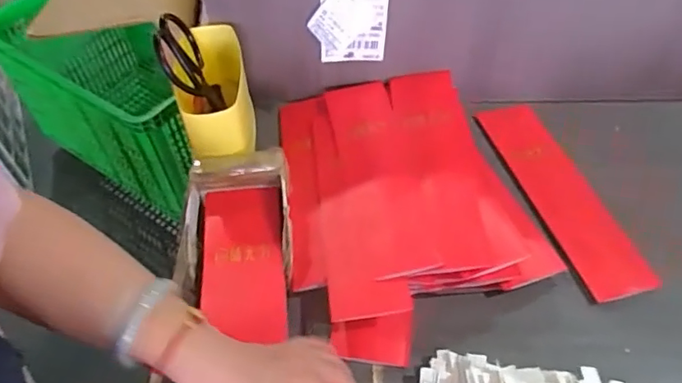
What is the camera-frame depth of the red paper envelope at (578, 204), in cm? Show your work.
Opposite edges: (494, 108), (631, 295)
Physical size across the view ≈ 26.4 cm
Size in pixels = √((631 − 494)² + (295 − 108)²) = 232 px
Focal length ≈ 540 px
Depth = focal length × physical size / size in pixels = 540 × 26.4 / 232 = 61.4 cm
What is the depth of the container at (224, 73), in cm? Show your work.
Opposite edges: (197, 26), (225, 156)
Physical size across the view ≈ 14.7 cm
Size in pixels = √((225 − 197)² + (156 − 26)²) = 133 px
Depth = focal length × physical size / size in pixels = 540 × 14.7 / 133 = 59.7 cm
